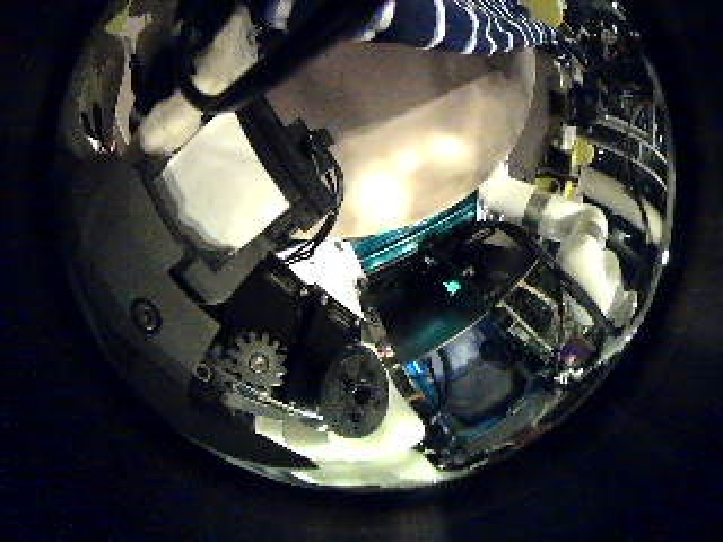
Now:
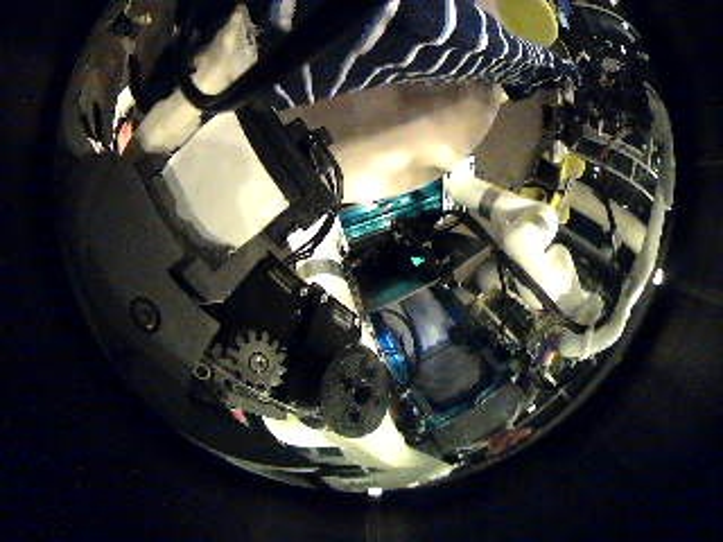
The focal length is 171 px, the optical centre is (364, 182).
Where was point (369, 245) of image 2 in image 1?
[394, 272]
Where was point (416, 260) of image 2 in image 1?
[451, 287]
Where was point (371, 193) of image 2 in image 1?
[399, 218]
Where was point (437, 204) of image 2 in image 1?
[470, 218]
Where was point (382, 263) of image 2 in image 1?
[412, 293]
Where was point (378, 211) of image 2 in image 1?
[403, 233]
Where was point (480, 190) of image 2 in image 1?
[524, 196]
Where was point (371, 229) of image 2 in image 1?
[395, 255]
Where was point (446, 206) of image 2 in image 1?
[479, 216]
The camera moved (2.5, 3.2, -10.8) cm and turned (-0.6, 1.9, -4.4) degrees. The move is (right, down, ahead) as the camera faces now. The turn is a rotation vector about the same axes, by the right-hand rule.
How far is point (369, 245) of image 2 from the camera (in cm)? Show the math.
In image 1: (394, 272)
Lens distortion: too large to triangulate
Depth ≈ 48.4 cm
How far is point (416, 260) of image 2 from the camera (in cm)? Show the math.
In image 1: (451, 287)
Lens distortion: too large to triangulate
Depth ≈ 44.9 cm
